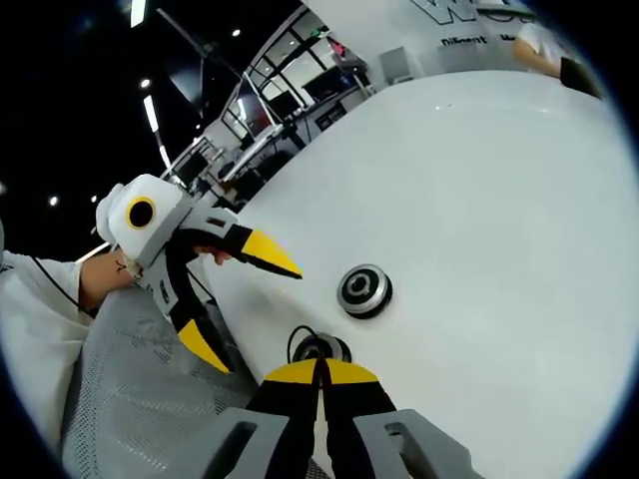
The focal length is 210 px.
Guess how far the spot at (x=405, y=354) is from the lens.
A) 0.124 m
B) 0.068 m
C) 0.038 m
A)
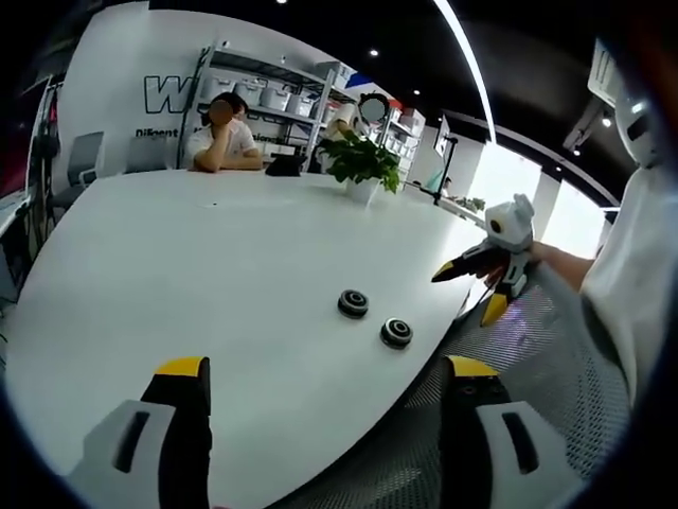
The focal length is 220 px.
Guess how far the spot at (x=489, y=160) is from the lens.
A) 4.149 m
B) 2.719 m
A)
